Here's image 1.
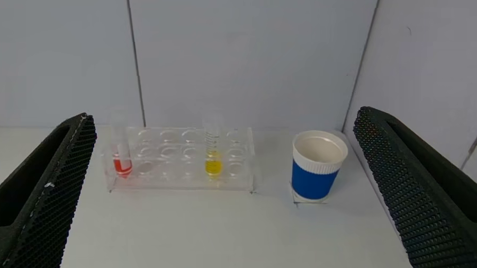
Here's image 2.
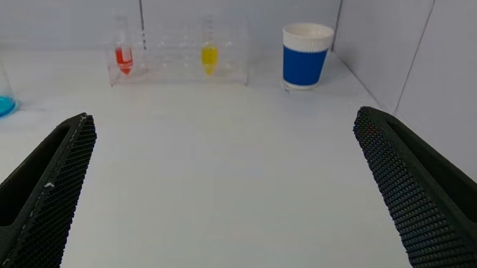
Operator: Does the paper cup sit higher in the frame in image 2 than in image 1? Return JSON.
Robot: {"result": "yes"}
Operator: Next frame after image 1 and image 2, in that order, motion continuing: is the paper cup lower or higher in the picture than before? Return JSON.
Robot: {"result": "higher"}
